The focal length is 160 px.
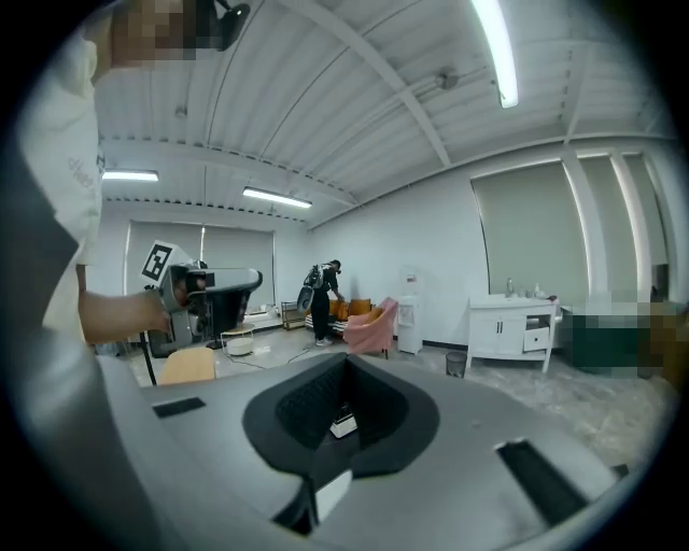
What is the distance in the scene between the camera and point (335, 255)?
408.2 centimetres

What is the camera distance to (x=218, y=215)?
316.7cm

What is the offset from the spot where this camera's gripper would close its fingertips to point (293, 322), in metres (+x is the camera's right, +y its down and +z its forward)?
(-1.331, 1.287, 3.949)

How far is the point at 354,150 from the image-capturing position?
6.487 ft

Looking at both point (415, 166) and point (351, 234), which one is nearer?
point (415, 166)

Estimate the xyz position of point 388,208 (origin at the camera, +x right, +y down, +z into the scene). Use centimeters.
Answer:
(85.5, -123.5, 298.5)

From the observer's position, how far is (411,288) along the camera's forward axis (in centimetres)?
237.4

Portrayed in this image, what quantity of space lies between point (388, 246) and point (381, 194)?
39.71 inches

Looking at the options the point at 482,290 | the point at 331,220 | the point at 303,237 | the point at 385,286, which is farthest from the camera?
the point at 303,237

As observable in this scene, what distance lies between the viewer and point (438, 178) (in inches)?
88.67

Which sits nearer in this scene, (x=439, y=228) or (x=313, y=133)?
(x=313, y=133)

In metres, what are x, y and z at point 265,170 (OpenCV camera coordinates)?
(-1.161, -1.488, 2.026)

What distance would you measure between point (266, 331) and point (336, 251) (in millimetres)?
2680

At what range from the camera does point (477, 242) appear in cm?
193.0

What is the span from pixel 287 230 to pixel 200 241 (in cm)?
230.0

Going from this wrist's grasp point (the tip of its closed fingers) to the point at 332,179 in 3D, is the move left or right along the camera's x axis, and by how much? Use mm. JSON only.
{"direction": "left", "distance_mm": 211}

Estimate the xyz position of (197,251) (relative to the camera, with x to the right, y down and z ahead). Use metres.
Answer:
(-3.386, -0.467, 2.976)

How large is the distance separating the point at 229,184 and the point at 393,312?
343.4 centimetres

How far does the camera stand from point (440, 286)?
2314mm

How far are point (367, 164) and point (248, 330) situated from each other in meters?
3.411

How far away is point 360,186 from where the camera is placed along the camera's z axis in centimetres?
299.0

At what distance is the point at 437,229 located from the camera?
2345mm

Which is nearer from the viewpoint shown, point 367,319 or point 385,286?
point 367,319

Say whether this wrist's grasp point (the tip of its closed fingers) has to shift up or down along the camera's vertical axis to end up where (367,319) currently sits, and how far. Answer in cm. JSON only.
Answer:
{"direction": "down", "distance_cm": 67.8}

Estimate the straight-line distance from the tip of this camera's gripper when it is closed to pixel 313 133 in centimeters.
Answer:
236.2

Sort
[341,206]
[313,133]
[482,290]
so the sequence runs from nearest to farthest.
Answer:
[313,133], [482,290], [341,206]

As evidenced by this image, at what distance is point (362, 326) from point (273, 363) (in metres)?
1.475
